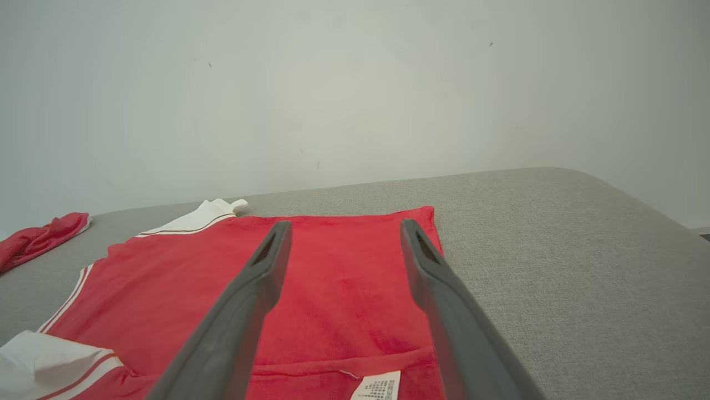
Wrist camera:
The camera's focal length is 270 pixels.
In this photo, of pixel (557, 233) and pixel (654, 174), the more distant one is pixel (654, 174).
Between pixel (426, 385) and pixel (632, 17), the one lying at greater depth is pixel (632, 17).
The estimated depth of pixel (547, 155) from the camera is 59.0 centimetres.
